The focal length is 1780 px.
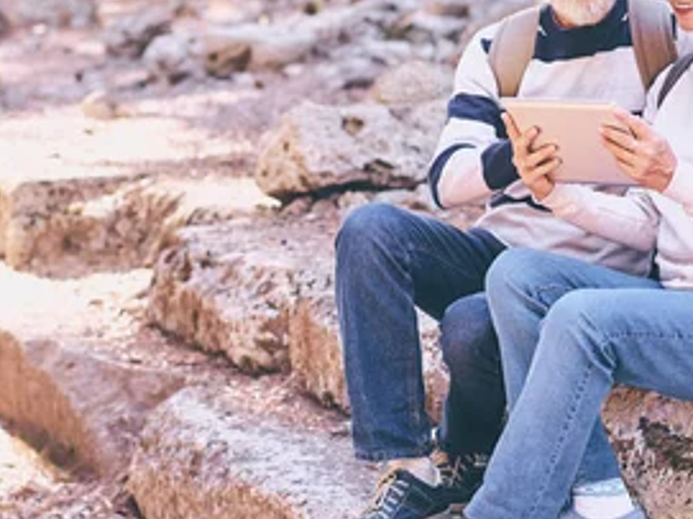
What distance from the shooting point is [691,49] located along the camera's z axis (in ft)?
13.0

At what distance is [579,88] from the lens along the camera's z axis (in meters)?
4.16

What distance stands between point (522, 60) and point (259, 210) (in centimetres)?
253

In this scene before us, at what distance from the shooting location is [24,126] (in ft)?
31.0

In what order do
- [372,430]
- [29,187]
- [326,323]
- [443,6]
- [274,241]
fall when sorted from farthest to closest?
[443,6], [29,187], [274,241], [326,323], [372,430]

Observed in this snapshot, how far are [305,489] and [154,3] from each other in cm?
1014

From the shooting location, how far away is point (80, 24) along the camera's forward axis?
14180mm

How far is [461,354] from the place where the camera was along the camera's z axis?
158 inches

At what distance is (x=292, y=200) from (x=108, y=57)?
18.5ft

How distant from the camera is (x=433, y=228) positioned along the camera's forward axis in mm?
4128

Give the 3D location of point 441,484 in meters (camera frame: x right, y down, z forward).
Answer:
(0.22, 0.52, 4.13)

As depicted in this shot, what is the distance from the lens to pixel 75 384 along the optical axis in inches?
231

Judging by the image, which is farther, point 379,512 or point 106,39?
point 106,39

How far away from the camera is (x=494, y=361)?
13.2 feet

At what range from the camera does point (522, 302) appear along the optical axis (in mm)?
3710

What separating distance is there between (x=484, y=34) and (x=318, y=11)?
795cm

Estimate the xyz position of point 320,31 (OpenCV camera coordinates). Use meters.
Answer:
(-0.15, -1.38, 10.76)

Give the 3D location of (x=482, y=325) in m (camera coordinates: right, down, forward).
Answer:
(0.30, 0.15, 3.96)

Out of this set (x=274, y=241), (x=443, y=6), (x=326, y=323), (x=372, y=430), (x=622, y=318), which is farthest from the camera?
(x=443, y=6)

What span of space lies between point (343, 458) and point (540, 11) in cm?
129

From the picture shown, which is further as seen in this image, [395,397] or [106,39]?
[106,39]

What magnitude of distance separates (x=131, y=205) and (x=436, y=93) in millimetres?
1543
